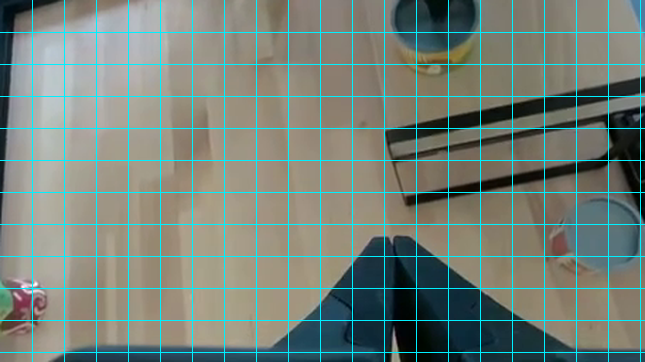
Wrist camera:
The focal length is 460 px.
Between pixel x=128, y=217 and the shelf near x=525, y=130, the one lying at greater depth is pixel x=128, y=217.
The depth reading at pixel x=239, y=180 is 53.2 cm.
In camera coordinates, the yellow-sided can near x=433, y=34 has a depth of 33.1 cm.
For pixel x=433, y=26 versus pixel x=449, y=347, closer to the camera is pixel x=449, y=347.
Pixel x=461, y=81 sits 34.5 cm from the camera.
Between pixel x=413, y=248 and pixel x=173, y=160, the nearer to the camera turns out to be pixel x=413, y=248.
